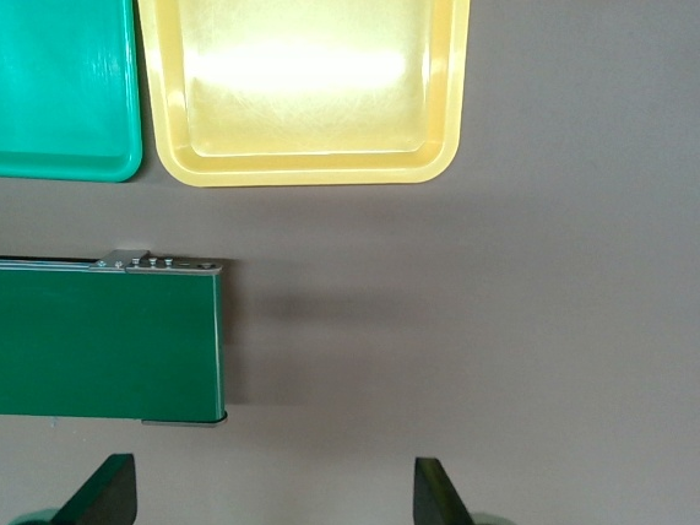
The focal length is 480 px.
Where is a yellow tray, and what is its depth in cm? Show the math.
Location: (273, 91)
Edge pixels: (151, 93), (461, 93)
Span in pixels = 461 - 151 = 310 px
Real span ~ 26.3 cm
Distance from the camera = focal length * real span / span in pixels = 480 * 26.3 / 310 = 40.7 cm
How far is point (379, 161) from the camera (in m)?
0.430
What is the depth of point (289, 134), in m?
0.435
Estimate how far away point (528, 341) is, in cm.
50.2
